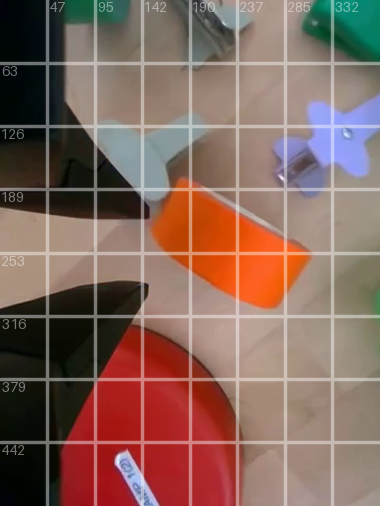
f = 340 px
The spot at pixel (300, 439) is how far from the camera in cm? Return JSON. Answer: {"result_cm": 18.7}
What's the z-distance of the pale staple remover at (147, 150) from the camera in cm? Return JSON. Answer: {"result_cm": 13.3}
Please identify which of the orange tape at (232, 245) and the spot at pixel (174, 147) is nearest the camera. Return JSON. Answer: {"result": "orange tape at (232, 245)"}
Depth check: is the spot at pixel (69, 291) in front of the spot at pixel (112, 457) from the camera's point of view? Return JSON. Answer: {"result": true}
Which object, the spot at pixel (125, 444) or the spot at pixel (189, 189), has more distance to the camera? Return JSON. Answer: {"result": "spot at pixel (125, 444)"}
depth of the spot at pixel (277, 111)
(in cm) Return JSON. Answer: {"result_cm": 15.7}
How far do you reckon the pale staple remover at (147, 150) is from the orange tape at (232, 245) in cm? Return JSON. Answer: {"result_cm": 5.2}
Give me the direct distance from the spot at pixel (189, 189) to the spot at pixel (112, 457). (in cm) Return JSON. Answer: {"result_cm": 14.1}
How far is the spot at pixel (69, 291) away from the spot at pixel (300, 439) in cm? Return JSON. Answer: {"result_cm": 15.4}
